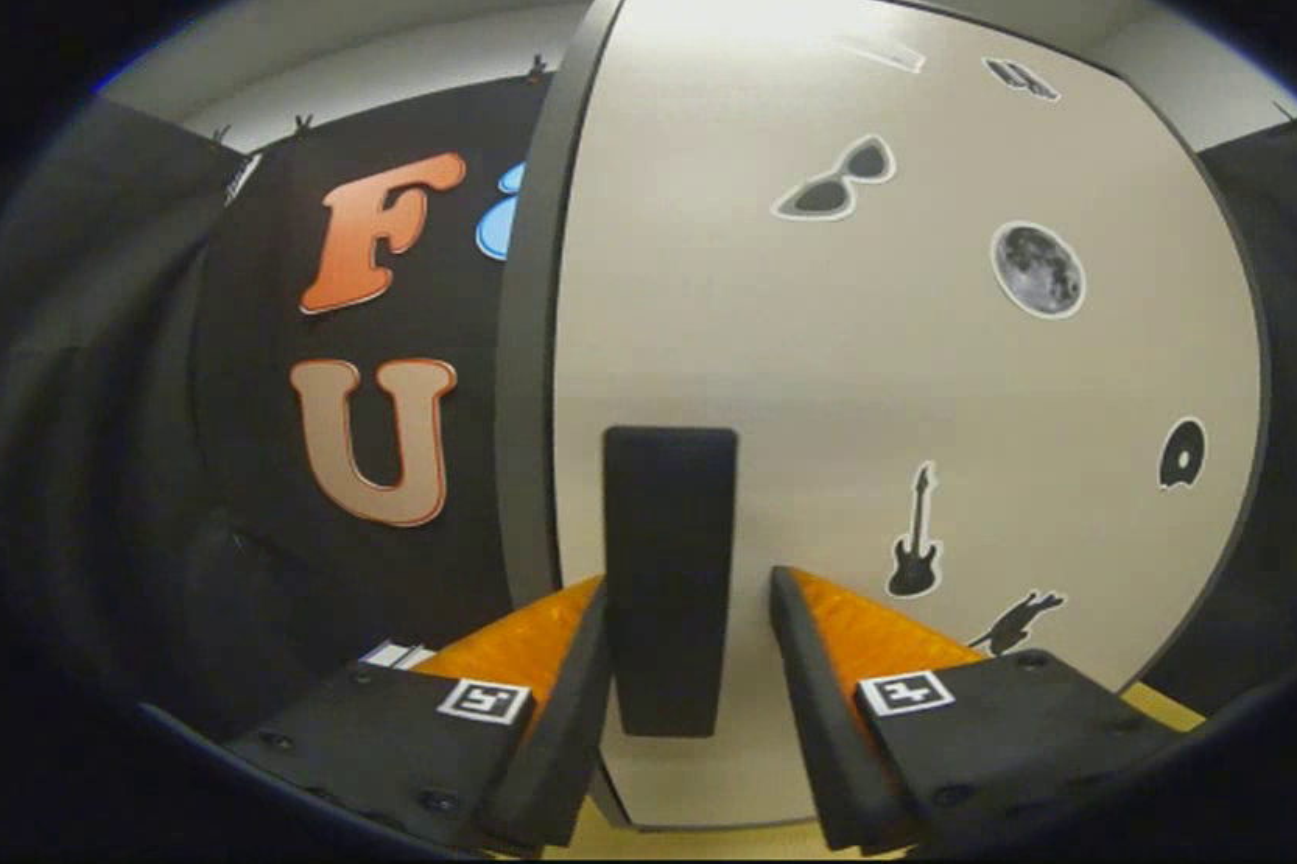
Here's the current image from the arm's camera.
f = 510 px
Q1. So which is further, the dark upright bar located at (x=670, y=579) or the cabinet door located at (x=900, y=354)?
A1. The cabinet door is farther.

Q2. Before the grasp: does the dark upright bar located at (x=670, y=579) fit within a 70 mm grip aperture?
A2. Yep

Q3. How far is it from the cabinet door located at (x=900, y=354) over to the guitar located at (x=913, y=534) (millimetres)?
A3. Approximately 63 mm.

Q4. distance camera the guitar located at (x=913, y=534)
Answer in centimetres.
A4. 14 cm.

